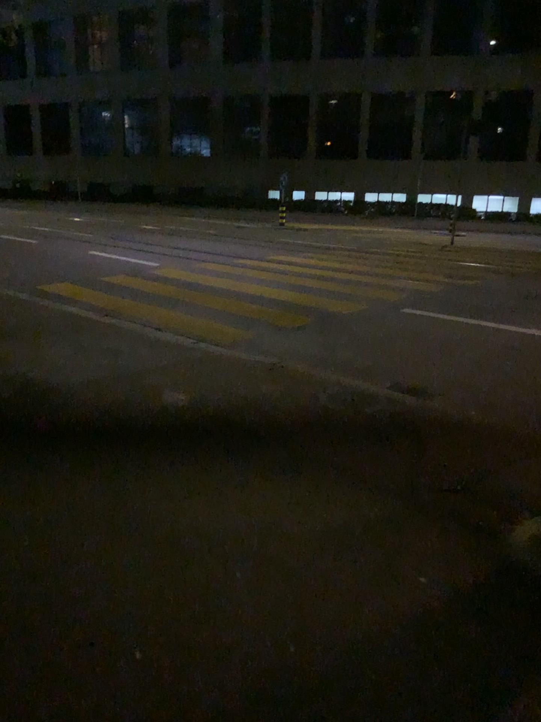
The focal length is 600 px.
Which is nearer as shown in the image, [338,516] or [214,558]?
[214,558]

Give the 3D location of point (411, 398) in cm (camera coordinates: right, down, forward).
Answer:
(111, 35, 469)

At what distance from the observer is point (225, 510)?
2900 millimetres

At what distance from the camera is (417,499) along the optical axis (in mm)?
3021

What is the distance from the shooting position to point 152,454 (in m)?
3.58

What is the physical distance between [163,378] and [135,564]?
2645 mm

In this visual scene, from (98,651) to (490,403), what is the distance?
350cm

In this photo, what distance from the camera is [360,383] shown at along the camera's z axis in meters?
4.99

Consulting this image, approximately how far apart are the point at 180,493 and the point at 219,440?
31.3 inches

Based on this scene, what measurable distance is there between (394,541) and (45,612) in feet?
4.74

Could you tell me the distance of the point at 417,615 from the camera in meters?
2.16

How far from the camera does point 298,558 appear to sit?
2504 millimetres

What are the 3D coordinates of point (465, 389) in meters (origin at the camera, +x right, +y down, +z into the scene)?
(1.61, 0.30, 4.93)

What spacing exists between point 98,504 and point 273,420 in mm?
1533

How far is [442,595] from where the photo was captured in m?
2.27

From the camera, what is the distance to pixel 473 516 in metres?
2.85

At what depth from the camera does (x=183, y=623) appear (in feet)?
6.91

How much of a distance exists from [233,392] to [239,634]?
8.92 ft

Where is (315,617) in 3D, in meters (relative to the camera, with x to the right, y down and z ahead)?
(0.17, 0.95, 2.15)
